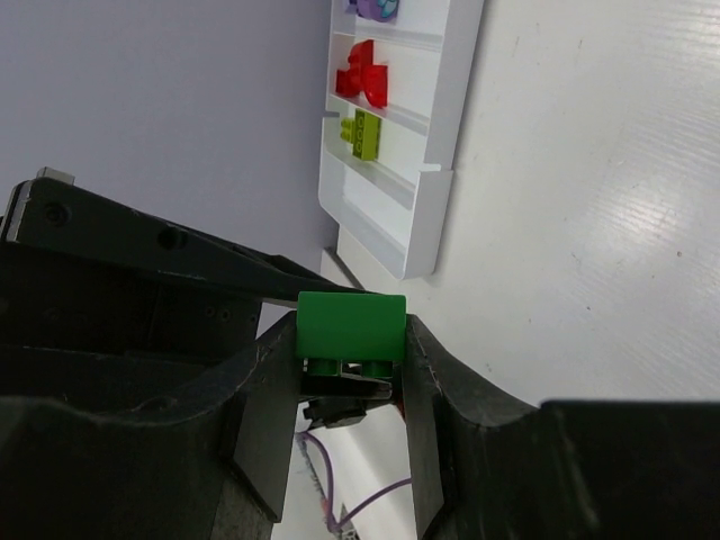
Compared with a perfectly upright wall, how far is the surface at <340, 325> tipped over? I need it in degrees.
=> 25 deg
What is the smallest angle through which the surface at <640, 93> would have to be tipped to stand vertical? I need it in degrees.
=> 90 deg
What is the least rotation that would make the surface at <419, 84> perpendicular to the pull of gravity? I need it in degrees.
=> 1 deg
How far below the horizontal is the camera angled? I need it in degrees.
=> 24 deg
